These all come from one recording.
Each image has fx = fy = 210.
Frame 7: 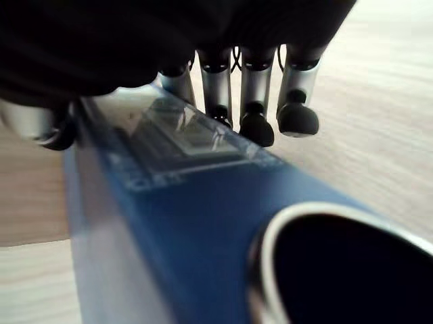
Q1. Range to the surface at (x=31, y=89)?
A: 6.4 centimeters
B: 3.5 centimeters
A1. A

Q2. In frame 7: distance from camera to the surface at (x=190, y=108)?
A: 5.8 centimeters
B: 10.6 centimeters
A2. B

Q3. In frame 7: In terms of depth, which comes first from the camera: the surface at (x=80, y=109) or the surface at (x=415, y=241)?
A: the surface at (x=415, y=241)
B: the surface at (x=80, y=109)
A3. A

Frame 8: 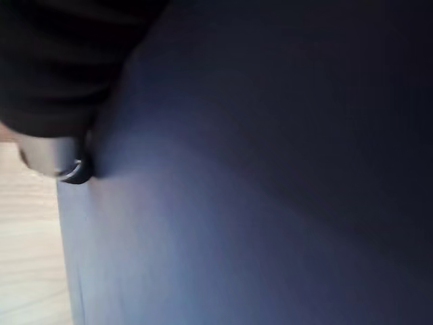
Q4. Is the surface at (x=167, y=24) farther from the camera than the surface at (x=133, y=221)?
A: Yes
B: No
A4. B

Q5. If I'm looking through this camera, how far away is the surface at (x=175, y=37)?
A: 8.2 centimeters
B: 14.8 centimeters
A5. A

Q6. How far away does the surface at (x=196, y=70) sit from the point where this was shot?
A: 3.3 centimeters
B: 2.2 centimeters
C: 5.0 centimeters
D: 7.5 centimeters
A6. D

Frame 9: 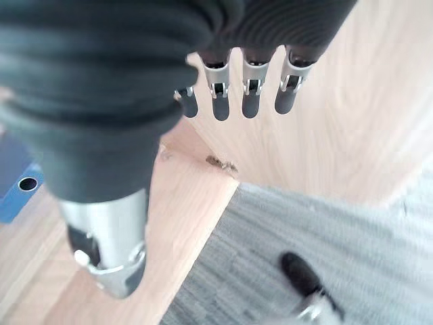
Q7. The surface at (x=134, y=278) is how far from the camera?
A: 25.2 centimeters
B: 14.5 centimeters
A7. B

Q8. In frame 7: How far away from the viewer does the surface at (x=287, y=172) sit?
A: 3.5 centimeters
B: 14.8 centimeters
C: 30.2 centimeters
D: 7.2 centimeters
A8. D

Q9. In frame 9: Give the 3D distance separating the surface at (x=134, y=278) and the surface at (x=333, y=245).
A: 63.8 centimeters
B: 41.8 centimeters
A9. A

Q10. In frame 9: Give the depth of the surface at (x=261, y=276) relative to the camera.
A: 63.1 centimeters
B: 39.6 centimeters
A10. A

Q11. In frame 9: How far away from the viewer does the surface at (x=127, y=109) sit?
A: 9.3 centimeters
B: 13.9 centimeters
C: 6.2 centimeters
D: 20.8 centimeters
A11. C

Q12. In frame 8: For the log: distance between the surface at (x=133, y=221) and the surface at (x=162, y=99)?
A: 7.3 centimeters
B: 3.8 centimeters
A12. A

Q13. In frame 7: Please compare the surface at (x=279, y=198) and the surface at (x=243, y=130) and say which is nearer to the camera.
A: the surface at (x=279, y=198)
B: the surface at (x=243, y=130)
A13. A

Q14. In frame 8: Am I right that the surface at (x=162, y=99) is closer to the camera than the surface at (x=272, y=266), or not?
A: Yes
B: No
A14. B

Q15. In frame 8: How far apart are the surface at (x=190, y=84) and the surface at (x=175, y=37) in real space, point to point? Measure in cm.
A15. 2.1 centimeters

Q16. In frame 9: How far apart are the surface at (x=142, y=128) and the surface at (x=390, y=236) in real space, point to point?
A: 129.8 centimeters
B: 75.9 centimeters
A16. B

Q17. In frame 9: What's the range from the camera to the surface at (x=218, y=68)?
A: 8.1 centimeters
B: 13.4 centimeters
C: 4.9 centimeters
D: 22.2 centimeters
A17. B

